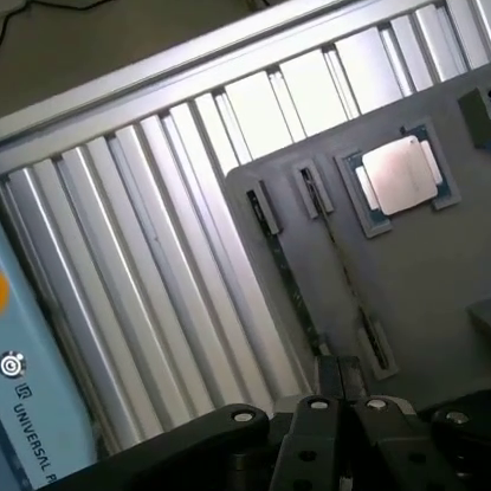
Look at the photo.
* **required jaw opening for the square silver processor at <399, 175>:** 4.9 cm
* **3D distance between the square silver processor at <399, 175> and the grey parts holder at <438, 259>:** 6.3 cm
